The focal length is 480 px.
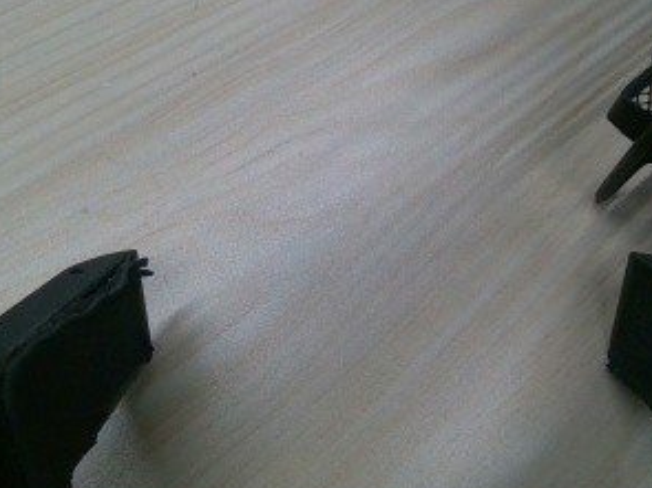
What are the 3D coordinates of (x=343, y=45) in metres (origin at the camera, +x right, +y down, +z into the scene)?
(0.005, -0.058, 0.141)

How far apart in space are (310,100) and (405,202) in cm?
4.0

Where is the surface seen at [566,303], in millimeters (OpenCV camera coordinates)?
(56, 14, 110)

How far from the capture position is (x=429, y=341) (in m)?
0.107

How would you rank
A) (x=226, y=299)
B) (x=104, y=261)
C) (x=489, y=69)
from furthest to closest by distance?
(x=489, y=69)
(x=226, y=299)
(x=104, y=261)

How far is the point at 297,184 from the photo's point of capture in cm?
12.2

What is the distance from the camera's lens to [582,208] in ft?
0.391

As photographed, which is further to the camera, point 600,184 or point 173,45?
point 173,45

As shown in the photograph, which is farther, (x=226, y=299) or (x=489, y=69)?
(x=489, y=69)

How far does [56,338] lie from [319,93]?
0.313ft

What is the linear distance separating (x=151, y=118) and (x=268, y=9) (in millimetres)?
51

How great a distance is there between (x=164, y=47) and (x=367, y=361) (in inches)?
4.22

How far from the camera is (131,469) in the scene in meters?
0.097

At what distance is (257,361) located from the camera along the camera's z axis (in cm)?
10.6

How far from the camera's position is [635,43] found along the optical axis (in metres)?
0.140

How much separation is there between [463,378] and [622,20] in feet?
0.399

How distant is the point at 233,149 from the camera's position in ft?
0.415

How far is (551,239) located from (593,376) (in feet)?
0.108

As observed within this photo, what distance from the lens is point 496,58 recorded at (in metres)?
0.138

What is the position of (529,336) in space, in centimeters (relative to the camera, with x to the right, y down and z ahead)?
(4.6, 2.1, 10.7)

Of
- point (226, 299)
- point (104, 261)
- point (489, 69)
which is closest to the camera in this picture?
point (104, 261)

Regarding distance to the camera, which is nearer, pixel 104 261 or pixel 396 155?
pixel 104 261

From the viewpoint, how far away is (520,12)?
0.145m
